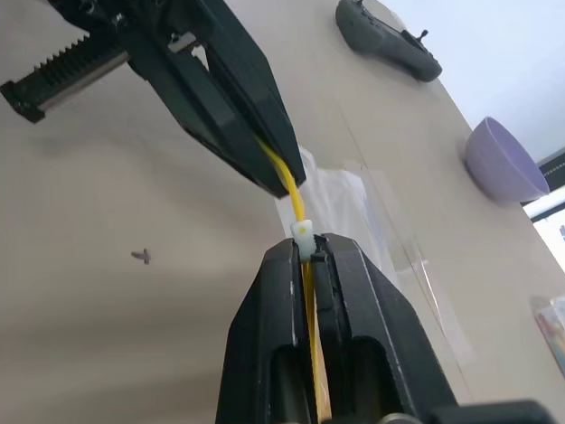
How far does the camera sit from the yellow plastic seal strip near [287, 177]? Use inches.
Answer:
4.8 in.
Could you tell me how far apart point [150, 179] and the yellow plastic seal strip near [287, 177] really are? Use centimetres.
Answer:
7.1 cm.
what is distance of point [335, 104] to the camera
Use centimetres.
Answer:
33.3 cm.
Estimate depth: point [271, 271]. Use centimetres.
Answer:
7.6 cm.
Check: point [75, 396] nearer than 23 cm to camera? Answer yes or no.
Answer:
Yes.
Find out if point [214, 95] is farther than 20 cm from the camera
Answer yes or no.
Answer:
No.
